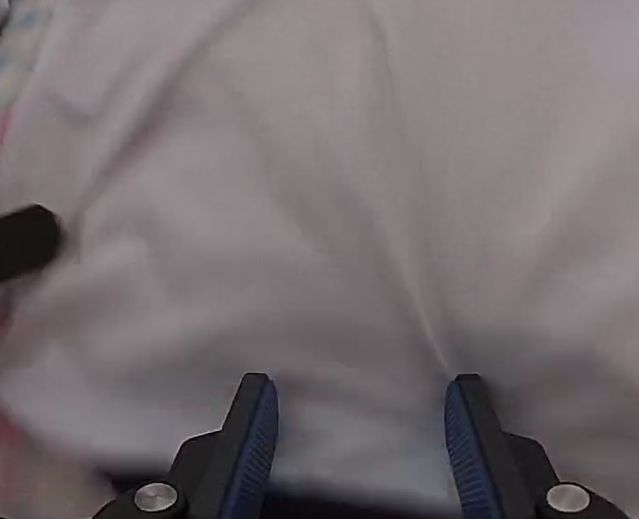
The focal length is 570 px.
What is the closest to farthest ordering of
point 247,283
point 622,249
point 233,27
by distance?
point 622,249 < point 247,283 < point 233,27

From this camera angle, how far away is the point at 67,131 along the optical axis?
0.176 m

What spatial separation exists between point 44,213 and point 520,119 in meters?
0.134

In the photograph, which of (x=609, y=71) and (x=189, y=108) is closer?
(x=609, y=71)

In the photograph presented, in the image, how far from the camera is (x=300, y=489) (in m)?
0.118

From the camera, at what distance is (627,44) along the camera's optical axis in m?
0.122

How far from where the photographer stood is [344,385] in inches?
4.55

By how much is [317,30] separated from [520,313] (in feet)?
0.314

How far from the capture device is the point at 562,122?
118 mm

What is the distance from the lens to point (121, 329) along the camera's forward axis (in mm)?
145

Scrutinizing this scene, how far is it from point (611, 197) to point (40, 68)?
0.652 ft

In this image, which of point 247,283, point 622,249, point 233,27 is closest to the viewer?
point 622,249

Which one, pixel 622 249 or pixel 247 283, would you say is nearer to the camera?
pixel 622 249

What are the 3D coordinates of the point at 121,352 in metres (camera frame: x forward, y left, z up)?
(0.144, 0.053, -0.025)

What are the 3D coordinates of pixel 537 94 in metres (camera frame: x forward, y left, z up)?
(0.123, -0.051, 0.039)

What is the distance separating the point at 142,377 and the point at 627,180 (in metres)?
0.126

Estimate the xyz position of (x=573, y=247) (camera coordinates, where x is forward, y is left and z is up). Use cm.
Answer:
(10.8, -5.1, 0.2)

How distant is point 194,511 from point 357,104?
0.099m

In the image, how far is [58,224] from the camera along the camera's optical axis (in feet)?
0.528

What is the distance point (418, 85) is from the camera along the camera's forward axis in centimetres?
13.3

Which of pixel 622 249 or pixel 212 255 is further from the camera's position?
pixel 212 255

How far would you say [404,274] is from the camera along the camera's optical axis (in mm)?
119
